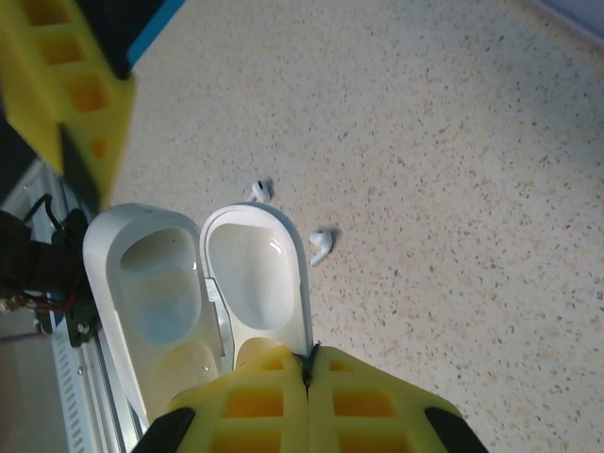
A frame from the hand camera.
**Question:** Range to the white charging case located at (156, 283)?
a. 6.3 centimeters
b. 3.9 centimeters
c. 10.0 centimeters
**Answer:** c

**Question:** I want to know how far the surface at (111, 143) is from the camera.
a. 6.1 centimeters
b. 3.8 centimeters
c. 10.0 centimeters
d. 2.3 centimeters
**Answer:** c

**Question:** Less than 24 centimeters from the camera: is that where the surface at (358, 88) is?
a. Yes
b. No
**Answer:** b

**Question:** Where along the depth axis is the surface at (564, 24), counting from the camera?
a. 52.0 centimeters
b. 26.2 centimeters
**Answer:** b

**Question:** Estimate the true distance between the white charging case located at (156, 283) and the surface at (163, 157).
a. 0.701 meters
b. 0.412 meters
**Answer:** b

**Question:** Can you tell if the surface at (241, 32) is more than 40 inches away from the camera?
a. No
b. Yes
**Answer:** a

